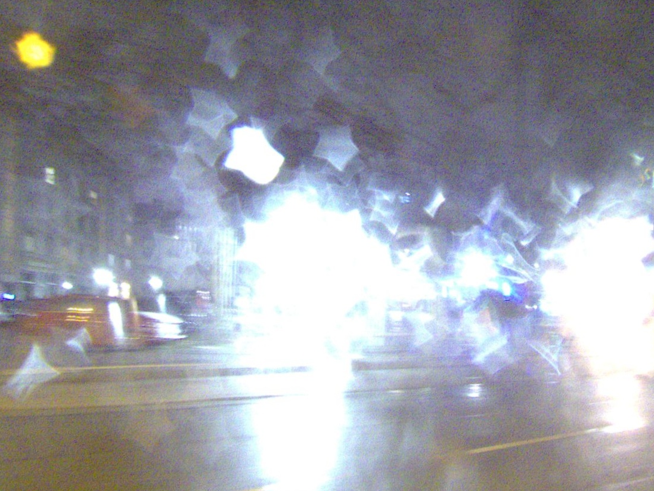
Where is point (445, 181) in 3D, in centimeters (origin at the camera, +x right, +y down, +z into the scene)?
(431, -221, 2105)

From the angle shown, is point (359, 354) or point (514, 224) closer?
point (359, 354)

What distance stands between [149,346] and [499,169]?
11.8 meters

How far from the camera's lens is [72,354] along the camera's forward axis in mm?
12069

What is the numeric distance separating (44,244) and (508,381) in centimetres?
4986

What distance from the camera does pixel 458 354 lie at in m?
15.1

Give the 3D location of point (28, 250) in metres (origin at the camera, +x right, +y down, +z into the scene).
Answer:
(-23.69, 0.47, 49.23)

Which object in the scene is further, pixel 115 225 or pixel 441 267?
pixel 115 225

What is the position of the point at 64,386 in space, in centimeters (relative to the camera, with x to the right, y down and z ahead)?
(-395, 206, 914)

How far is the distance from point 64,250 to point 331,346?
4881 cm

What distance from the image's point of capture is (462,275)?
4387 cm

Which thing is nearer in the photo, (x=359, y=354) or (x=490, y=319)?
(x=359, y=354)

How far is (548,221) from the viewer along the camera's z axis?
31.8 metres

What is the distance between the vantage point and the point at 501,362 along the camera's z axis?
1424 centimetres

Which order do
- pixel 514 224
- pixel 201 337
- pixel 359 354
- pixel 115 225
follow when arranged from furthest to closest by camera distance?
1. pixel 115 225
2. pixel 514 224
3. pixel 201 337
4. pixel 359 354

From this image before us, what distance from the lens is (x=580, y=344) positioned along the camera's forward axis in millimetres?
17369

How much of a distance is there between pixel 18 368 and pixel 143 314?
5.27 meters

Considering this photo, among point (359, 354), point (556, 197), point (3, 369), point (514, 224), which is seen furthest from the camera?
point (556, 197)

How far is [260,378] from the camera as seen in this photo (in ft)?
34.1

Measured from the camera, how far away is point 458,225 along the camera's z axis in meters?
20.1

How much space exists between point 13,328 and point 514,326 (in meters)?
16.9

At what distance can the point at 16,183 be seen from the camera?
4747cm

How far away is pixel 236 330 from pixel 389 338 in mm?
5163
